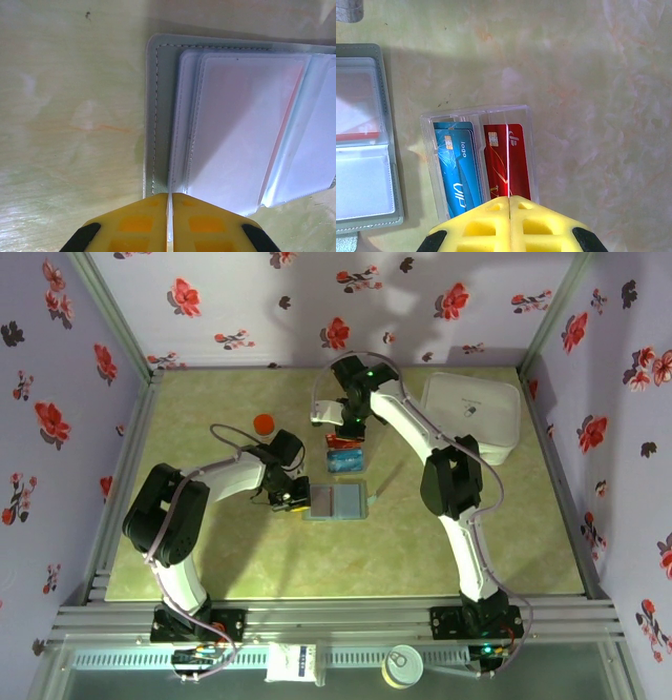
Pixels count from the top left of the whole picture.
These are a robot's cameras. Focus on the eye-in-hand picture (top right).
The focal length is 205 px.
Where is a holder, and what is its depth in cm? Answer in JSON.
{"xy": [361, 141], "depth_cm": 16.9}
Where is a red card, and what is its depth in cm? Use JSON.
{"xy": [517, 158], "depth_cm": 13.5}
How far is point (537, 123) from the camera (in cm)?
19.9
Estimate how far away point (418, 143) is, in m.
0.184
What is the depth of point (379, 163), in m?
0.174
